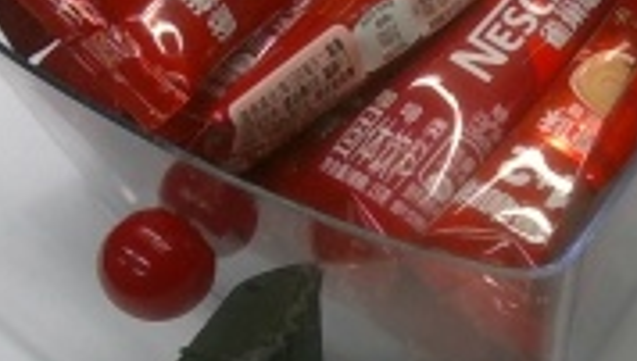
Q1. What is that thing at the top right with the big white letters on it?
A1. It is a red Nescafé packet.

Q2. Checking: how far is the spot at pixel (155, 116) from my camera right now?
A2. about 0.123 m

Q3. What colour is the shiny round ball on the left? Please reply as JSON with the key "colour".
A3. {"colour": "red"}

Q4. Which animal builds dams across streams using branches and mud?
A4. The beaver

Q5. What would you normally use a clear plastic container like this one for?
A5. Storing small items

